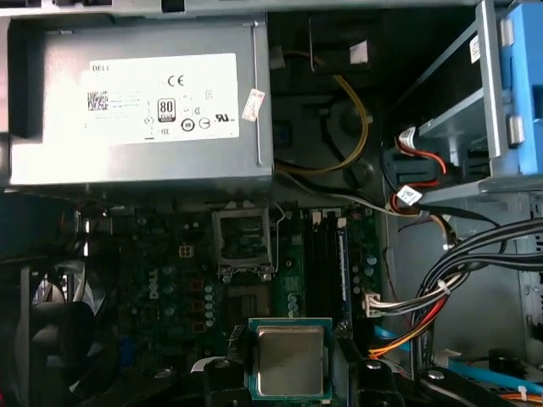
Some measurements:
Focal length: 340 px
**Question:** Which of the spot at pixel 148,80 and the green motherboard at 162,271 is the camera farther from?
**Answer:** the green motherboard at 162,271

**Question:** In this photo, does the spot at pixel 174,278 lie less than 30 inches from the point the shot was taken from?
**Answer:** yes

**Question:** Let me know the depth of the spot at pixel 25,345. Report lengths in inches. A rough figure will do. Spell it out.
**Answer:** six inches

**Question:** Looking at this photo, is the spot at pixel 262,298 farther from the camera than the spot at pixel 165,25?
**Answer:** yes

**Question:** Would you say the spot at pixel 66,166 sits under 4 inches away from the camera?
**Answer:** no

